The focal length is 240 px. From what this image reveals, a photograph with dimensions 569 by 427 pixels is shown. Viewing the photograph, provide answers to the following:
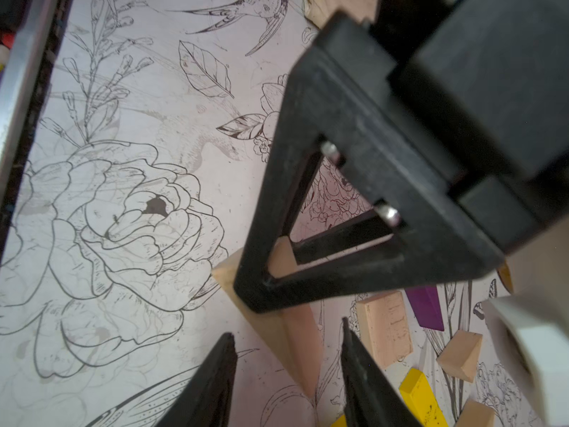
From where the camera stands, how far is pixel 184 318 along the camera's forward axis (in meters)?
0.17

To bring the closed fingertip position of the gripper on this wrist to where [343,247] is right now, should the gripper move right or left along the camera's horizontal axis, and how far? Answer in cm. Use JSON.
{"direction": "right", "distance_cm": 2.8}

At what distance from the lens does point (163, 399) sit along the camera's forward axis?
6.36 inches

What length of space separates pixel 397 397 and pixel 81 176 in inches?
7.96

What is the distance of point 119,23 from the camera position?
188mm

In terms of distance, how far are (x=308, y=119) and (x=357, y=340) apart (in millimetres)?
73

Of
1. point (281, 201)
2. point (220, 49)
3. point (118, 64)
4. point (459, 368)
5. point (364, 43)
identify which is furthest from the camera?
point (459, 368)

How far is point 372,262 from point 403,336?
9.22 inches

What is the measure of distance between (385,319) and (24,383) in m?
0.27

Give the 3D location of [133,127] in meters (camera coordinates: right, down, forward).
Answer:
(-0.112, -0.060, 0.180)

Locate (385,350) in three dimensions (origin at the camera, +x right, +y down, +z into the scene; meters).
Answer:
(0.101, 0.127, 0.240)

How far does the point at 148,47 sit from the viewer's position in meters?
0.20

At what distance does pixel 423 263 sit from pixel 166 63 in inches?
9.10

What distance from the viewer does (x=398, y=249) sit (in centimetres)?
6.7

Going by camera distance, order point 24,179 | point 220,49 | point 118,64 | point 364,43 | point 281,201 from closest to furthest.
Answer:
point 364,43 < point 281,201 < point 24,179 < point 118,64 < point 220,49

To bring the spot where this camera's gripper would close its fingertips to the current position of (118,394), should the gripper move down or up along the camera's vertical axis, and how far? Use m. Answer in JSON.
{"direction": "down", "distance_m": 0.055}

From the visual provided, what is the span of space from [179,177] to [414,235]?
176 millimetres

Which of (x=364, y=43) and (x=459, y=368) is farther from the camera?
(x=459, y=368)

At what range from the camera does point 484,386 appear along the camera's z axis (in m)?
0.33

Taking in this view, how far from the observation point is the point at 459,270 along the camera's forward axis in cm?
6.0

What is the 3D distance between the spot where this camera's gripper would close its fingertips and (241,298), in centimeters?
2.8

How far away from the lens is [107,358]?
0.498ft

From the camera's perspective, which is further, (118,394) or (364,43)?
(118,394)

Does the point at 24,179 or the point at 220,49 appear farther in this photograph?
the point at 220,49

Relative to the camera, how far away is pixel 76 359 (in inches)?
5.72

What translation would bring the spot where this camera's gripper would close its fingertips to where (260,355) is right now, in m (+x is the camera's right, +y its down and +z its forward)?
(-0.022, 0.058, 0.100)

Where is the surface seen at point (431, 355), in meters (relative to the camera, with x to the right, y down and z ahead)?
(0.180, 0.161, 0.293)
